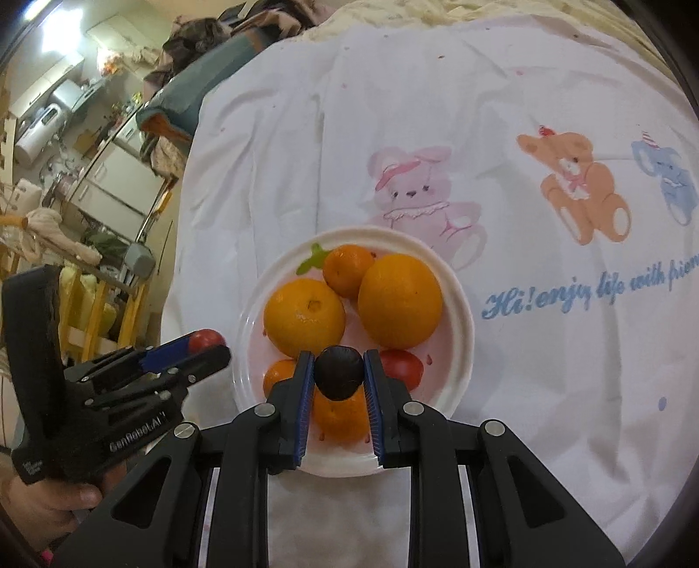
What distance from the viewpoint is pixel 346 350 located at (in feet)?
0.381

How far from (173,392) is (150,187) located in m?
2.675

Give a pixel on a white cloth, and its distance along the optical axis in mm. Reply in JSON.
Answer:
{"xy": [546, 371], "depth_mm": 127}

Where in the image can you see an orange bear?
[581, 184]

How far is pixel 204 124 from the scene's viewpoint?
361mm

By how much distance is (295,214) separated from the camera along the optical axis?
0.911 feet

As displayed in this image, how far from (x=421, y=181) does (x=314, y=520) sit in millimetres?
308

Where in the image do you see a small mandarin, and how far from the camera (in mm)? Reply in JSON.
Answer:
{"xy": [347, 269], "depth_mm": 201}

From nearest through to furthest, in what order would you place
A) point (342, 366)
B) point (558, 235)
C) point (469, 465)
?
point (469, 465) < point (342, 366) < point (558, 235)

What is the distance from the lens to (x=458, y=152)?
0.717 feet

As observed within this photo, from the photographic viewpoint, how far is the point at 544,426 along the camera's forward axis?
11.3 cm

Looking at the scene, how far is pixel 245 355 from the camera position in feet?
0.740

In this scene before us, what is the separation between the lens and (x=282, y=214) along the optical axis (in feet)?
0.935

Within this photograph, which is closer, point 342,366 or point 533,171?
point 342,366

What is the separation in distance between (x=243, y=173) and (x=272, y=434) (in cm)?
36.8

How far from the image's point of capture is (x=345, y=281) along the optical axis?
7.93 inches

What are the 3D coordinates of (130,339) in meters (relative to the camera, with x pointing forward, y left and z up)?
(1.078, 1.091, -0.256)

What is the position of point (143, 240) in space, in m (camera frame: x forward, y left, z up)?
(1.830, 1.668, 0.424)

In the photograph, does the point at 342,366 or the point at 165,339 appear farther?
the point at 165,339

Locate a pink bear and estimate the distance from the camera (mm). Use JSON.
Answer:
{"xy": [415, 192], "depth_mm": 226}

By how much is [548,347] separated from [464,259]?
0.298 ft
